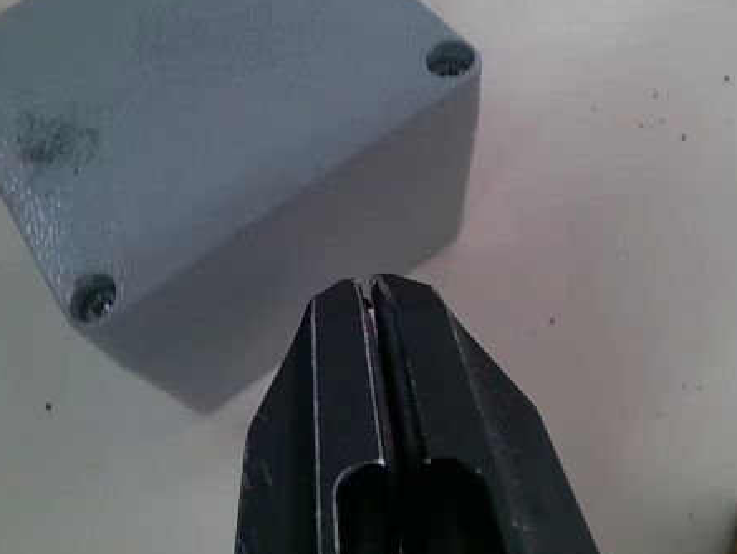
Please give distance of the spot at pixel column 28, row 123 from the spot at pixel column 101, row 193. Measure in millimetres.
I get 21 millimetres.
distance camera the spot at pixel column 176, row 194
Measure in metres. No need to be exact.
The camera is 0.09 metres from the spot at pixel column 176, row 194.
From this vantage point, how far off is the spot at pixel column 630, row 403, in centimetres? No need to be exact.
The spot at pixel column 630, row 403 sits about 13 centimetres away.
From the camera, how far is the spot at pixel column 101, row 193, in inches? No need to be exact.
Roughly 4 inches from the viewpoint.
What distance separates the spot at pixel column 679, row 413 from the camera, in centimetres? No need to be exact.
The depth is 13 centimetres.
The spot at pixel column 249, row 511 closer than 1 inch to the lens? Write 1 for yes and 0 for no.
0
